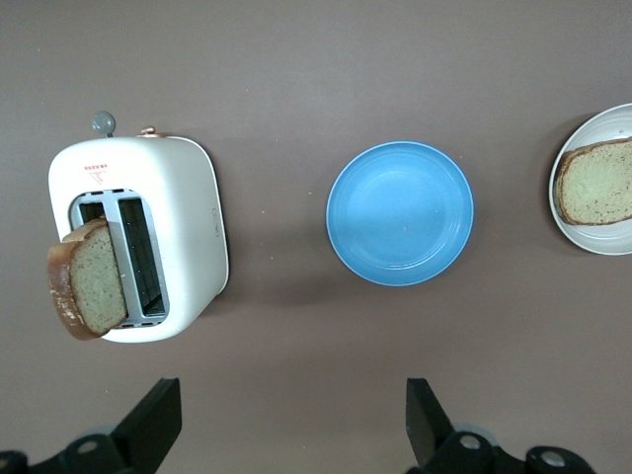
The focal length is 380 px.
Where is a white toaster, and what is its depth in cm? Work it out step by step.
Position in the image: (152, 183)
Opposite edges: (122, 137), (163, 338)
Size in the image = sqrt((163 - 122)**2 + (338 - 137)**2) = 205 px
Physical size ~ 21.5 cm
Distance = focal length * physical size / size in the image = 380 * 21.5 / 205 = 39.9 cm
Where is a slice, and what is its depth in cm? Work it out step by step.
Position in the image: (84, 278)
Opposite edges: (73, 231), (97, 337)
Size in the image = sqrt((97 - 73)**2 + (337 - 231)**2) = 109 px
Physical size ~ 10.4 cm
Distance = focal length * physical size / size in the image = 380 * 10.4 / 109 = 36.3 cm
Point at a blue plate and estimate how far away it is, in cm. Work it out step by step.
Position in the image: (400, 204)
Opposite edges: (327, 213), (472, 213)
Size in the image = 472 - 327 = 145 px
Physical size ~ 19.7 cm
Distance = focal length * physical size / size in the image = 380 * 19.7 / 145 = 51.6 cm
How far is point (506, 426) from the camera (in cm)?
61.6
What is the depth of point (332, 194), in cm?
51.5
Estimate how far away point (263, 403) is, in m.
0.622
